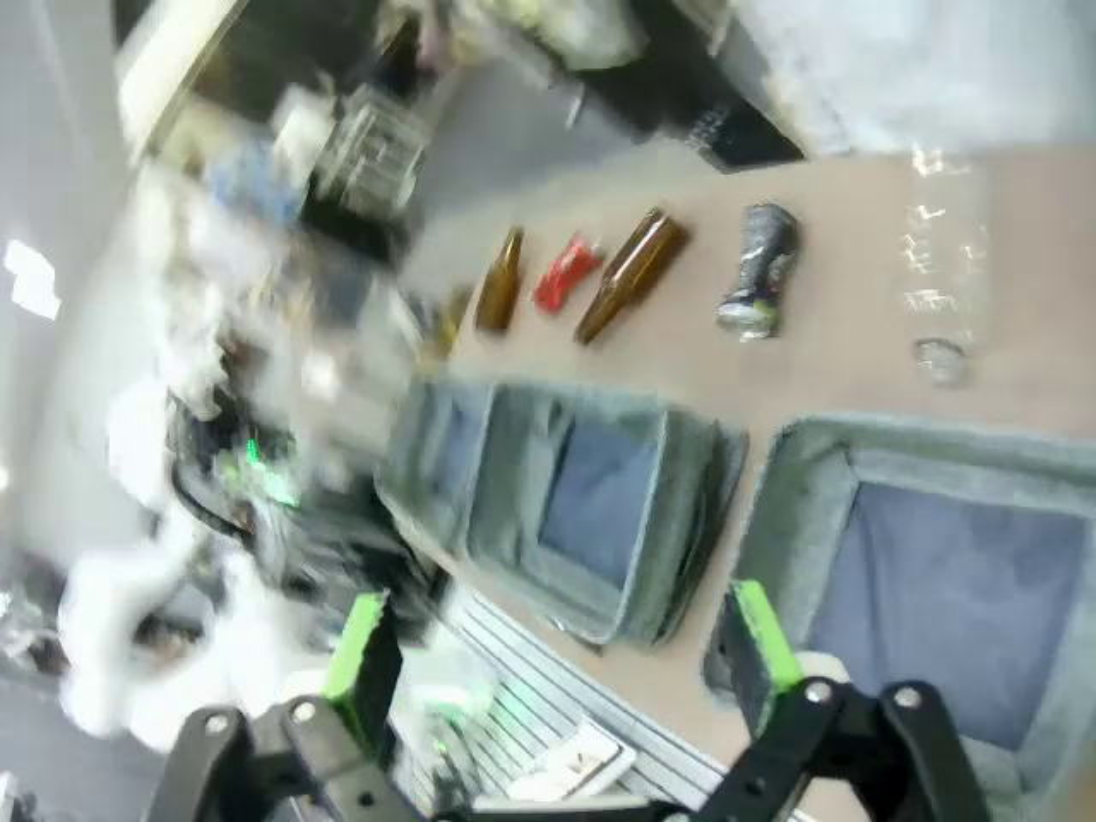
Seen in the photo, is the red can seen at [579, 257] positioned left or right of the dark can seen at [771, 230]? Left
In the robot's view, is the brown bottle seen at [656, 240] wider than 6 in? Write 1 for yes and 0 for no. 0
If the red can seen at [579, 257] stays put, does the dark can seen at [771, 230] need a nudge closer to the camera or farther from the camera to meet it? Farther
